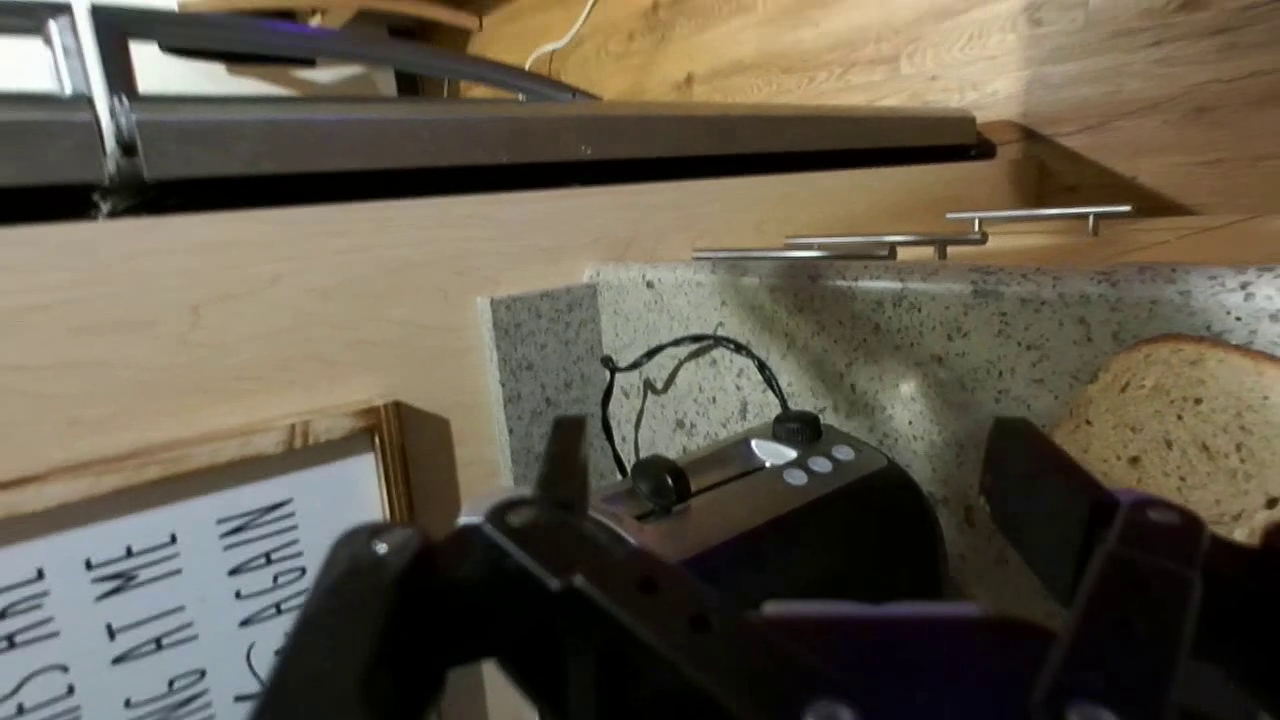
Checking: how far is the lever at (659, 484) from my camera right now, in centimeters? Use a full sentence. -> The z-distance from the camera to the lever at (659, 484) is 35.9 centimeters.
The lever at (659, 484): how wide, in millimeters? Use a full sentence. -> Side to side, the width of the lever at (659, 484) is about 29 millimeters.
